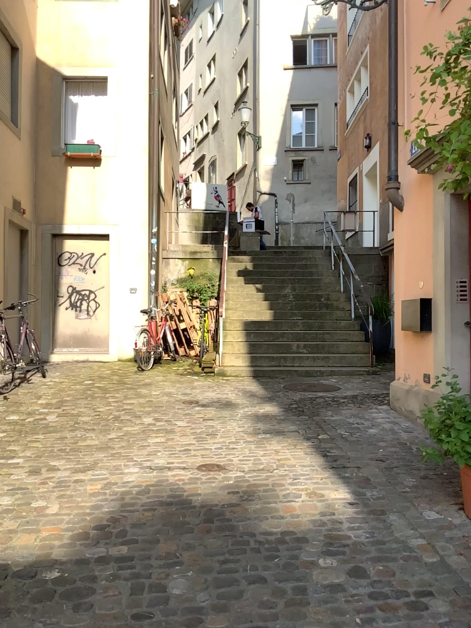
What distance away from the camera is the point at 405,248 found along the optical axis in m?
4.86

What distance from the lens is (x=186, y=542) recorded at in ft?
8.40

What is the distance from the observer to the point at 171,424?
4660mm

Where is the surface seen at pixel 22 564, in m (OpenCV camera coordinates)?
(-0.99, 1.16, 2.41)

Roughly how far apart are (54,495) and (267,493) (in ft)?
4.22

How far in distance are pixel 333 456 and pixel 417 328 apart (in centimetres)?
156

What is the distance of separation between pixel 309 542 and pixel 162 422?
2440mm

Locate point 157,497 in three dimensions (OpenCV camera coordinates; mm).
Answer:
(-472, 1103, 3104)

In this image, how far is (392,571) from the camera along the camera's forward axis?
89.9 inches

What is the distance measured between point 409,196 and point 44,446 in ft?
12.3

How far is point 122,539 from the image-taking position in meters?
2.60

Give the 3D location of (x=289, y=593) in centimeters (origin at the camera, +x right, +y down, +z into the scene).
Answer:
(22, 115, 213)

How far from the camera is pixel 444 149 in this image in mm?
2818

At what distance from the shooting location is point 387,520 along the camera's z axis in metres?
2.76

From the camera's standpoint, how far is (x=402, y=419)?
4660mm

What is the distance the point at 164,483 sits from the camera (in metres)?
3.33

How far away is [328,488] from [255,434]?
4.01 ft
